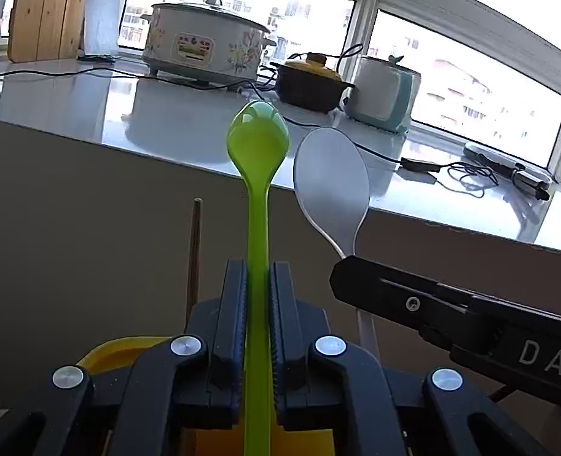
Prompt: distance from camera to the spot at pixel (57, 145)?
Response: 24.6 centimetres

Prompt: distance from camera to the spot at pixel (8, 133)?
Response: 23.8 centimetres

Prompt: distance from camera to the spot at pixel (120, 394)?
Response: 6.8 centimetres

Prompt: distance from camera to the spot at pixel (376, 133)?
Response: 71.5 centimetres

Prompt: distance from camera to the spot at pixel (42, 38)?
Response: 54.7 centimetres

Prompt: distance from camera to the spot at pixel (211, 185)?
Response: 26.9 centimetres

